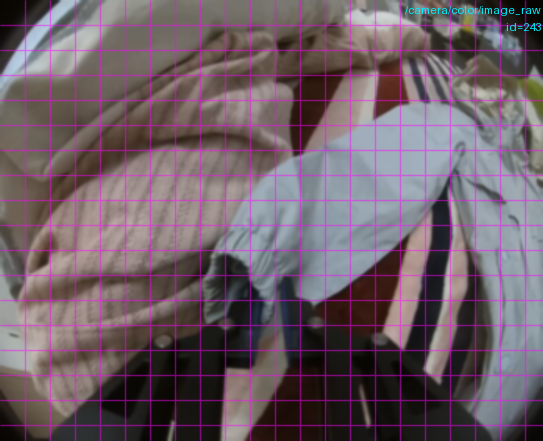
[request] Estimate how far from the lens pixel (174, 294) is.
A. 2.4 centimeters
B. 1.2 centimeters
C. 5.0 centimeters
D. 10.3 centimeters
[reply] D
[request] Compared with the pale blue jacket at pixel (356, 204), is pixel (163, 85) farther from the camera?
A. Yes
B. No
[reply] B
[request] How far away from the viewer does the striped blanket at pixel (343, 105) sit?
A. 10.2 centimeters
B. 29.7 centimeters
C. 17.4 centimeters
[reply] B
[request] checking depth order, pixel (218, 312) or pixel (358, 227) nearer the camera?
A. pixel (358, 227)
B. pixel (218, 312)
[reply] B
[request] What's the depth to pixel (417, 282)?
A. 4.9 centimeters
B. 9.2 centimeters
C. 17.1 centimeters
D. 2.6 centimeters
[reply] C
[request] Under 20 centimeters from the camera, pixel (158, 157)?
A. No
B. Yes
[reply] B
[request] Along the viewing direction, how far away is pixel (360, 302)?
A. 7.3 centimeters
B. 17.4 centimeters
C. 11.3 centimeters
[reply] B
